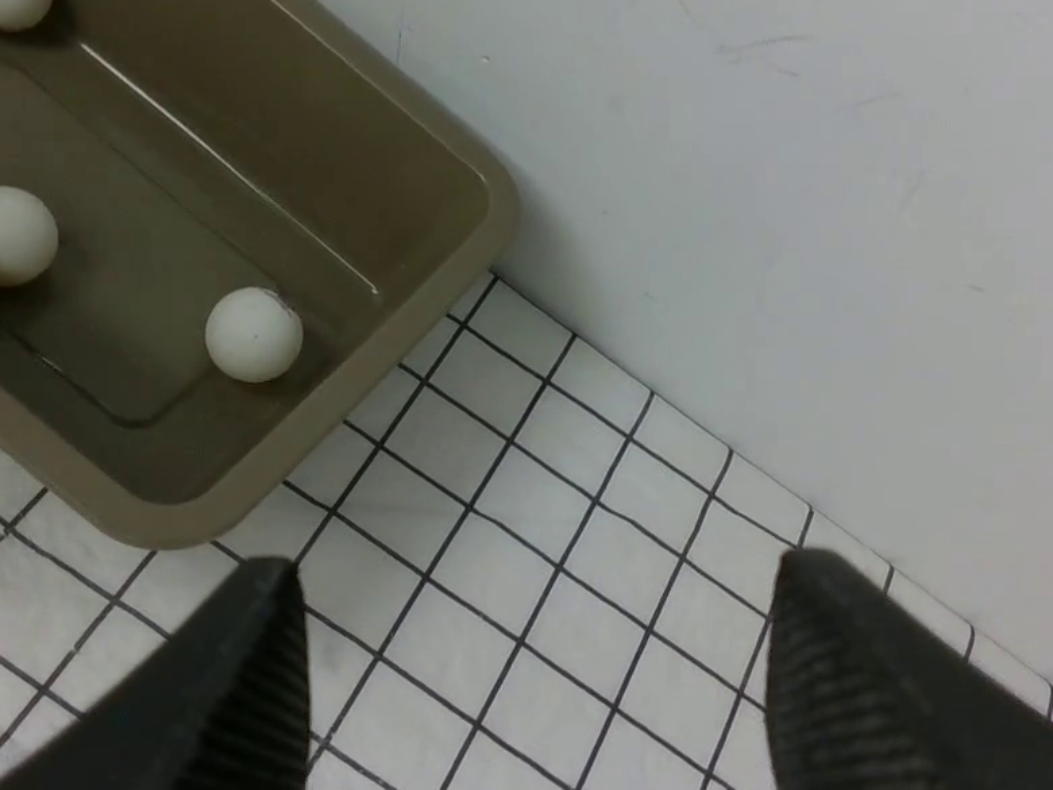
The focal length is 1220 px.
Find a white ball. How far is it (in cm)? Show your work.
Location: (250, 326)
Edges: (219, 301), (287, 369)
Size in the image = sqrt((287 - 219)^2 + (369 - 301)^2) = 96 px
Real size: about 3.9 cm
Depth = focal length * real size / size in the image = 1220 * 3.9 / 96 = 49.6 cm
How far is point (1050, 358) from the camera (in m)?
0.473
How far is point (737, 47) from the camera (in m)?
0.453
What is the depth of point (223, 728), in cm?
8.9
